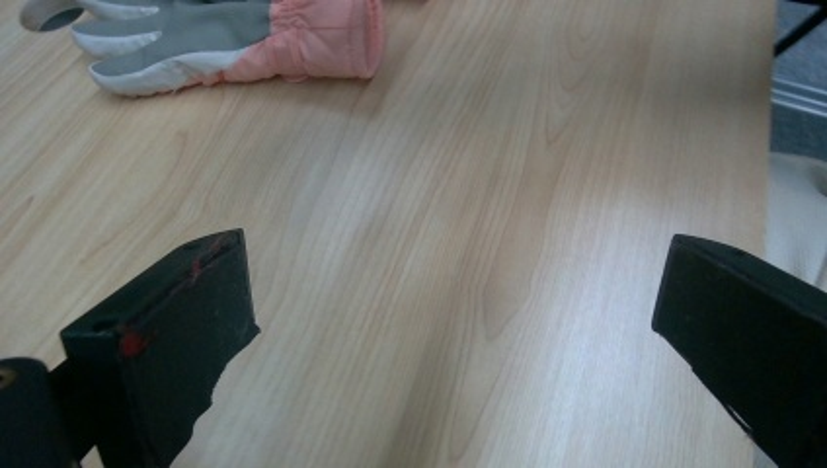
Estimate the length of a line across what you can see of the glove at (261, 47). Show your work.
Real span ~ 19.8 cm
Edge pixels: (82, 47), (381, 47)
Span in the image = 381 - 82 = 299 px
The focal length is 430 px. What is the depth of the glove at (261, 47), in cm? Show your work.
Distance = focal length * real span / span in the image = 430 * 19.8 / 299 = 28.5 cm
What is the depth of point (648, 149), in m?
0.258
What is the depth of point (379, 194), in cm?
25.0
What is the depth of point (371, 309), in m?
0.221
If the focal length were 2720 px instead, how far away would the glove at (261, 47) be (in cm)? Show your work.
Distance = focal length * real span / span in the image = 2720 * 19.8 / 299 = 180.1 cm
